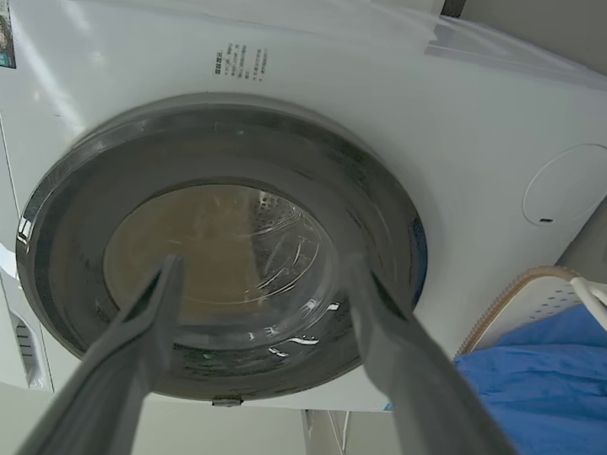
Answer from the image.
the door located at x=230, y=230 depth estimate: 535 millimetres
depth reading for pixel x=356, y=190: 434 millimetres
